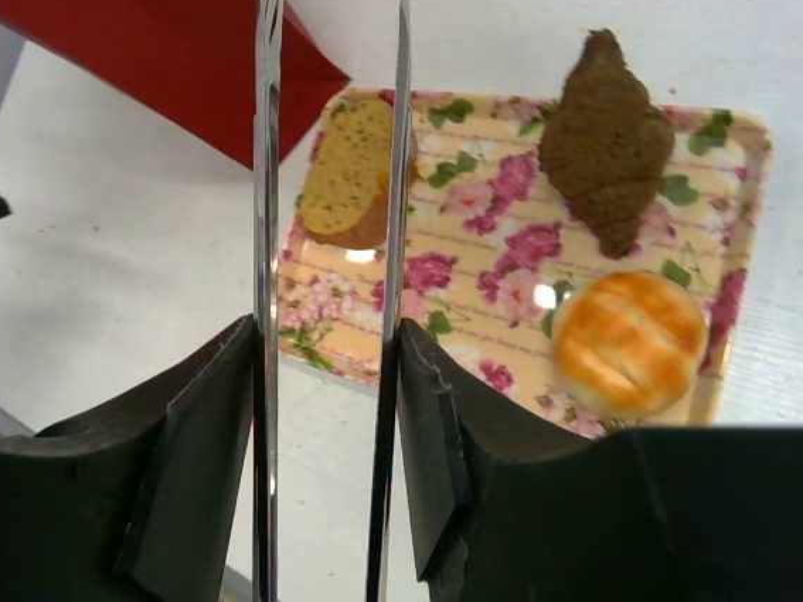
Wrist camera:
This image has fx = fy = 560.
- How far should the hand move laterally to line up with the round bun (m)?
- Maybe 0.148 m right.
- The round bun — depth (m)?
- Close to 0.282 m.
